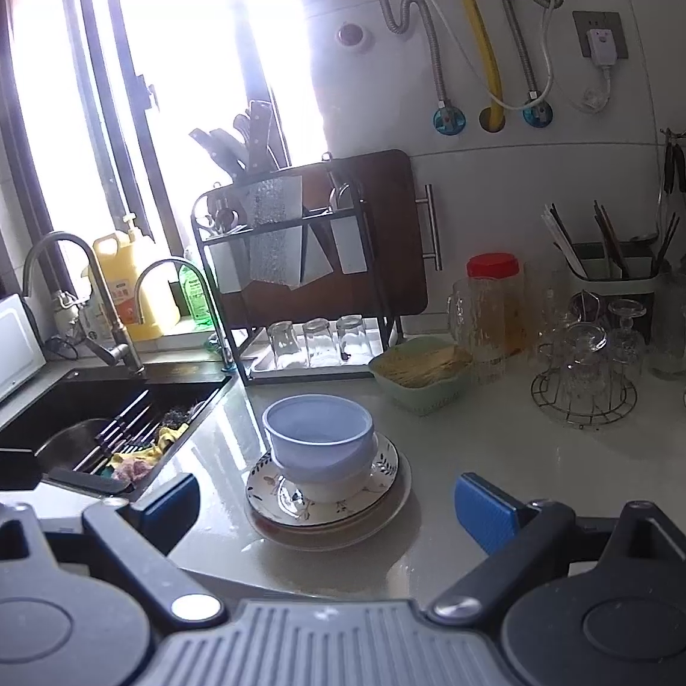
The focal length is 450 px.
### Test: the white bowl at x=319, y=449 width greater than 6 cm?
Yes.

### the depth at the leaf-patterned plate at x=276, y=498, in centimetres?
Approximately 51.3 cm.

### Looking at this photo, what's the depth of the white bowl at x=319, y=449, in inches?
Approximately 16.8 in.

